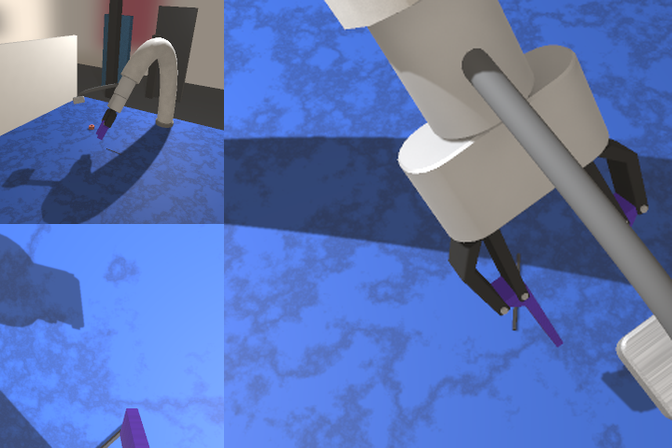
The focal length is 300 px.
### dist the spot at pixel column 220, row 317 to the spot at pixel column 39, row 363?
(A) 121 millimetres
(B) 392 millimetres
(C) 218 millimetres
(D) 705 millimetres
(A) 121 millimetres

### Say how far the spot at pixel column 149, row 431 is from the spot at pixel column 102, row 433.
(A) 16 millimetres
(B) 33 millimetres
(B) 33 millimetres

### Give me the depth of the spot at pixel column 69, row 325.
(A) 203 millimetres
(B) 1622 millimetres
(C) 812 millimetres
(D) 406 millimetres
(A) 203 millimetres

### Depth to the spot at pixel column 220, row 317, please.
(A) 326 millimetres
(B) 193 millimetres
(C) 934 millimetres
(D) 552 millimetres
(B) 193 millimetres

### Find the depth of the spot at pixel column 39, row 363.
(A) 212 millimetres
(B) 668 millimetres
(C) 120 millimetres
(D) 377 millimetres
(A) 212 millimetres

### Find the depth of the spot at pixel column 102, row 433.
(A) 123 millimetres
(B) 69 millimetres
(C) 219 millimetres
(C) 219 millimetres

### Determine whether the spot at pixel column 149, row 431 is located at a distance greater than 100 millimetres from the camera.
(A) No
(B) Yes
(B) Yes

